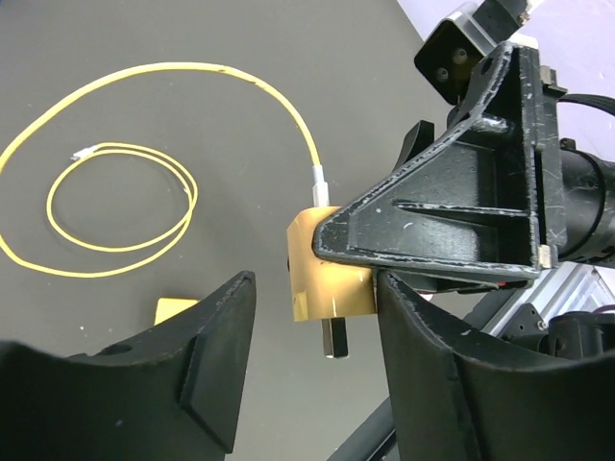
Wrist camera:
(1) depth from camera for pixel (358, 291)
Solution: 139 mm
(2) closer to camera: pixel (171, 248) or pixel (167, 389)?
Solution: Pixel (167, 389)
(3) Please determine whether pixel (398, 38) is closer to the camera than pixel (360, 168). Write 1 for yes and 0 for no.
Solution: 0
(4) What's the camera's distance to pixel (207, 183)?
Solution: 397 mm
